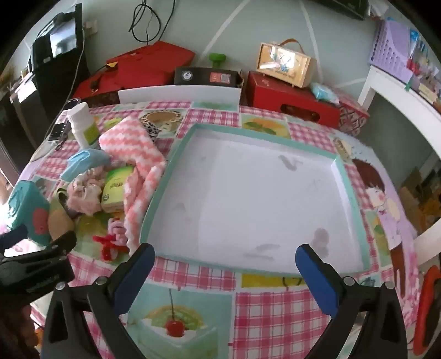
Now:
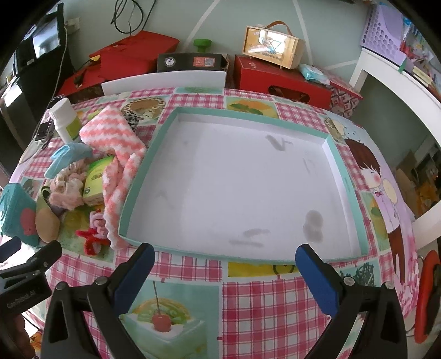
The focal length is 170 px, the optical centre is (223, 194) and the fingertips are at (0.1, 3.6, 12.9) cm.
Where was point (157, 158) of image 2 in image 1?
[176, 172]
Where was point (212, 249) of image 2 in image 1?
[226, 260]
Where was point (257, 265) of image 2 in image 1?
[268, 277]
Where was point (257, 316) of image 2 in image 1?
[266, 324]
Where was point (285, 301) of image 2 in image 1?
[293, 310]
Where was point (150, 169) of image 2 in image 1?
[170, 182]
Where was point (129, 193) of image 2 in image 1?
[150, 205]
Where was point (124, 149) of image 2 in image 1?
[145, 161]
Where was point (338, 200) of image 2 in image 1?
[343, 218]
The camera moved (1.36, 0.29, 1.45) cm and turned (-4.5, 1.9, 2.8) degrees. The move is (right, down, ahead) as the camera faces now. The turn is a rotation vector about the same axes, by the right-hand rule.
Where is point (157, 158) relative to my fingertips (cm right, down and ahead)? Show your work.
Match in image 1: (176, 172)
Lens distortion: too large to triangulate
Depth by eye ≈ 22.3 cm
Right of the camera ≈ -9.3 cm
Down from the camera ≈ -5.1 cm
Offset = (right, down, depth) − fingertips = (-9.3, -5.1, 22.3) − (0.1, 3.6, 12.9) = (-9.4, -8.7, 9.4) cm
Between the fingers? no
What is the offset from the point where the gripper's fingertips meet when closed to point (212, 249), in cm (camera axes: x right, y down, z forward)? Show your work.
Match in image 1: (226, 260)
Lens distortion: too large to triangulate
Depth by eye ≈ 17.4 cm
Right of the camera ≈ -1.2 cm
Down from the camera ≈ 5.8 cm
Offset = (right, down, depth) − fingertips = (-1.2, 5.8, 17.4) − (0.1, 3.6, 12.9) = (-1.3, 2.2, 4.5) cm
Between the fingers? no
